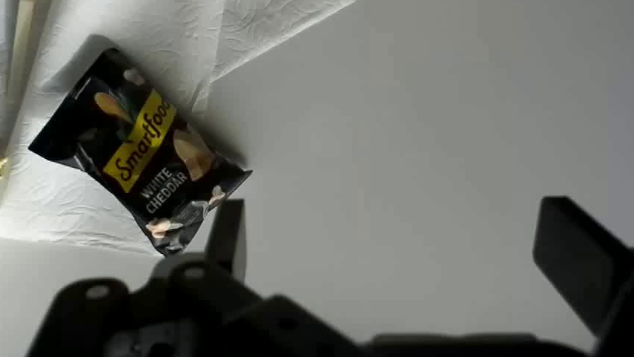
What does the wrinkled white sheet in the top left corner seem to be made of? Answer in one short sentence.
It seems to be made of thin, textured paper, like a paper towel.

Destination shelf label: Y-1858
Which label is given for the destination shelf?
Y-1858

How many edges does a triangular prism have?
Nine edges

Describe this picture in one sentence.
A black Smartfood white cheddar bag lies on a wrinkled white sheet over a pale surface, with the dark parts of a gripper along the bottom and right edges.

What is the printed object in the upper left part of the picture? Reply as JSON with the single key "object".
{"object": "Smartfood white cheddar snack bag"}

For this image, determine the depth of the black Smartfood bag at pixel (146, 152). Roughly is fine.
Approximately 465 millimetres

